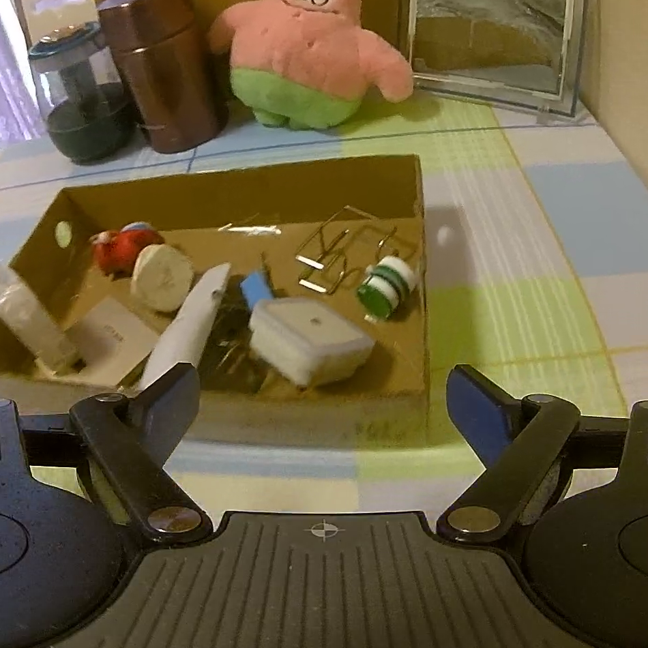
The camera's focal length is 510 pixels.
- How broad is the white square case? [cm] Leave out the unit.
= 7.2
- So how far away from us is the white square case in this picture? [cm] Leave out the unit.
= 28.4
